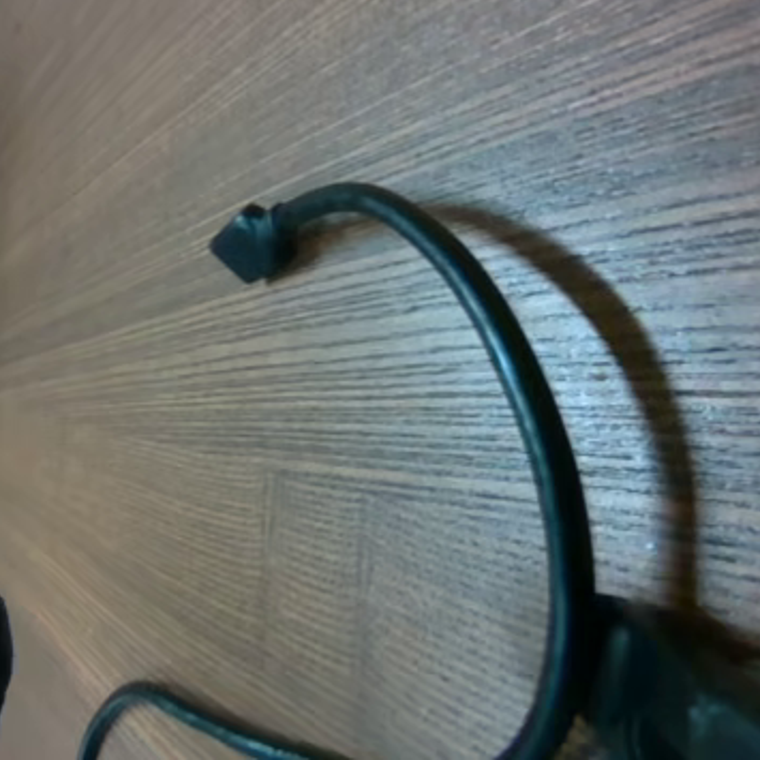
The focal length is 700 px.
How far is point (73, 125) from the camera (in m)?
0.328
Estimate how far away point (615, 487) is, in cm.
10.0
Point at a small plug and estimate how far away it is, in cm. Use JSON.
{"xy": [255, 249], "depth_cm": 16.8}
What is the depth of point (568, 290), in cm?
10.9
